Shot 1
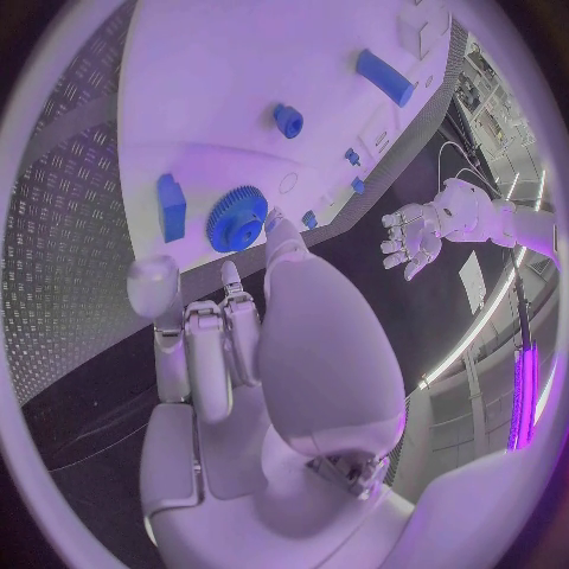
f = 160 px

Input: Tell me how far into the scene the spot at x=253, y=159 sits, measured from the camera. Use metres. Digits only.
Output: 0.108
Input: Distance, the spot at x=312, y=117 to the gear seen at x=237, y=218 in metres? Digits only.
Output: 0.090
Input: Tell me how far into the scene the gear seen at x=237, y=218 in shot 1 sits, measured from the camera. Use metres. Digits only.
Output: 0.124
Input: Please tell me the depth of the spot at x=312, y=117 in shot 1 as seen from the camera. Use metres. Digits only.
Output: 0.098
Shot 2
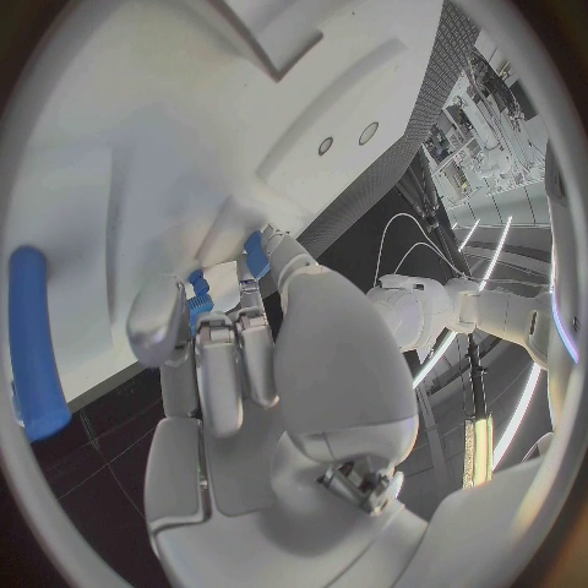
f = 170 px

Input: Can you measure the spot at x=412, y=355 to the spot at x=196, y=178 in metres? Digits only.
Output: 1.367
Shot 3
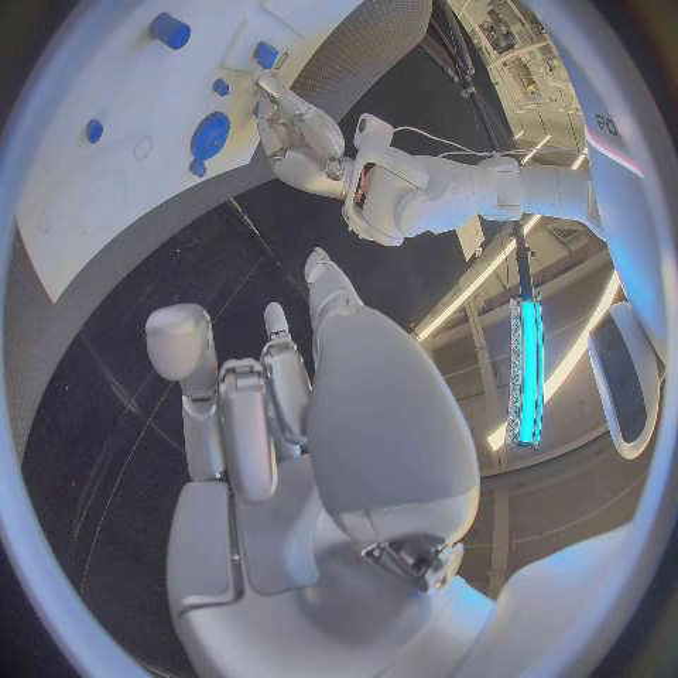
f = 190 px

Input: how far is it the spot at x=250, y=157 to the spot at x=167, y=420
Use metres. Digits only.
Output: 0.770
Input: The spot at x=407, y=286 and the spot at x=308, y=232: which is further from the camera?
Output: spot at x=407, y=286
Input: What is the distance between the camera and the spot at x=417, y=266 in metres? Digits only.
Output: 1.105
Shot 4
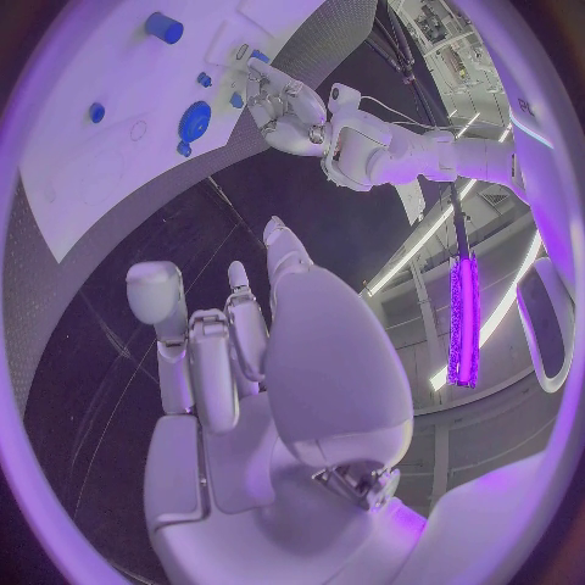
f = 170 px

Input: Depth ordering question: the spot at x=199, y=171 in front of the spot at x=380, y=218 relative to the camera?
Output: Yes.
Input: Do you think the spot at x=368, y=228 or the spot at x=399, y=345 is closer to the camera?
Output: spot at x=368, y=228
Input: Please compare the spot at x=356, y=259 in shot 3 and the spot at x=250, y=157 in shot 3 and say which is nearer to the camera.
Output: spot at x=250, y=157 in shot 3
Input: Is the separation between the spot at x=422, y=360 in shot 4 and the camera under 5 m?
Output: Yes.
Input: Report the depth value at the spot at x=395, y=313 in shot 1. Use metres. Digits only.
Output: 0.881
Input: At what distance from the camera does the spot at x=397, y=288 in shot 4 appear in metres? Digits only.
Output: 2.710
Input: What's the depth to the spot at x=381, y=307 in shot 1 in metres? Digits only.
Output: 0.915
